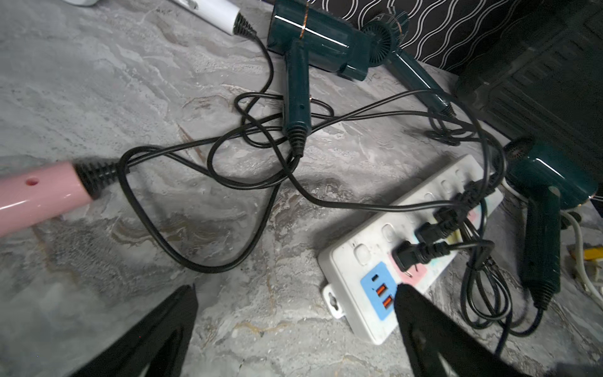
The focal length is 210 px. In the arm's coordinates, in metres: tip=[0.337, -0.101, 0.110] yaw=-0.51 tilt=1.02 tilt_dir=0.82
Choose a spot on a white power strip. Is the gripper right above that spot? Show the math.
White power strip: at (359, 267)
Going straight down, the gripper lands at: (255, 299)
Offset right in the image ≈ 0.086 m
Offset up in the image ≈ 0.024 m
Image right, in the arm's axes = (cos(yaw), sin(yaw)) = (cos(-0.51), sin(-0.51)) = (0.873, -0.488)
Image up, in the arm's axes = (-sin(yaw), cos(yaw)) = (0.488, 0.873)
Move = offset right · image right + offset up · image up = 0.086 · (0.873, -0.488) + 0.024 · (0.488, 0.873) = (0.087, -0.021) m
New position = tip + move = (0.337, -0.101) + (0.087, -0.021) = (0.424, -0.122) m
Distance to move = √(0.087² + (-0.021)²) = 0.089 m
Lined up (within 0.02 m)? 0.089 ≥ 0.02, so no
